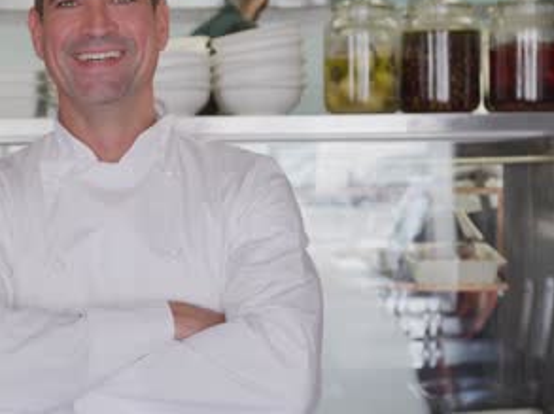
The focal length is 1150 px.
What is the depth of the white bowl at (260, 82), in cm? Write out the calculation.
Edges: (217, 82), (304, 80)
Physical size ≈ 16.2 cm
Apparent size = √((304 - 217)² + (82 - 80)²) = 87 px
Depth = focal length × physical size / apparent size = 1150 × 16.2 / 87 = 214.1 cm
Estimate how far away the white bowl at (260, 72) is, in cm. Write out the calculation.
Edges: (216, 73), (304, 72)
Physical size ≈ 16.3 cm
Apparent size = √((304 - 216)² + (73 - 72)²) = 88 px
Depth = focal length × physical size / apparent size = 1150 × 16.3 / 88 = 213.0 cm
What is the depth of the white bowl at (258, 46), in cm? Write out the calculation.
Edges: (215, 51), (302, 42)
Physical size ≈ 16.1 cm
Apparent size = √((302 - 215)² + (51 - 42)²) = 87 px
Depth = focal length × physical size / apparent size = 1150 × 16.1 / 87 = 212.8 cm
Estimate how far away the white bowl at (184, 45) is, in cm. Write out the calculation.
Edges: (165, 46), (209, 48)
Physical size ≈ 8.4 cm
Apparent size = √((209 - 165)² + (48 - 46)²) = 44 px
Depth = focal length × physical size / apparent size = 1150 × 8.4 / 44 = 219.5 cm
